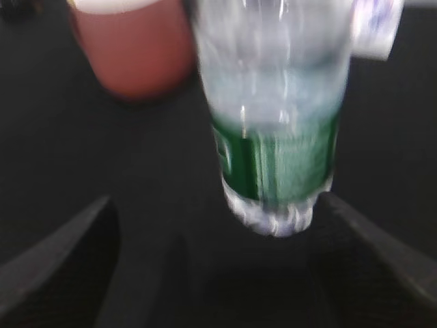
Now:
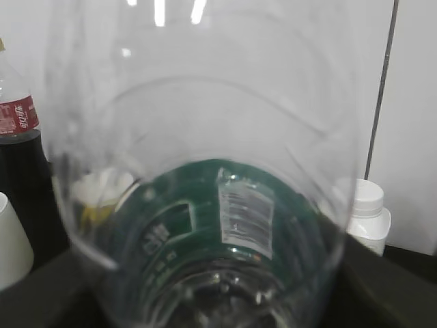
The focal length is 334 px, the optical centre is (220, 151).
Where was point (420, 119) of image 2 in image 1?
out of view
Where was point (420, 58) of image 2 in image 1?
out of view
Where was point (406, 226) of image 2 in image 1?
out of view
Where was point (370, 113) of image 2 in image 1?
out of view
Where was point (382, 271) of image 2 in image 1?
on the gripper
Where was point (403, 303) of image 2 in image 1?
on the gripper
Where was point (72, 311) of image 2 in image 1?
on the gripper
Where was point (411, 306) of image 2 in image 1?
on the gripper
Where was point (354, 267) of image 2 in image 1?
on the gripper
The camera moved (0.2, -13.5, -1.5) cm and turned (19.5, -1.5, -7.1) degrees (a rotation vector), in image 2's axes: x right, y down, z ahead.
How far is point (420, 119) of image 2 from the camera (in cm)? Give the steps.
In image 1: out of view, so can't triangulate
Depth ≈ 37.1 cm
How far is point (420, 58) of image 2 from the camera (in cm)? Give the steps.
In image 1: out of view, so can't triangulate
Depth ≈ 35.0 cm
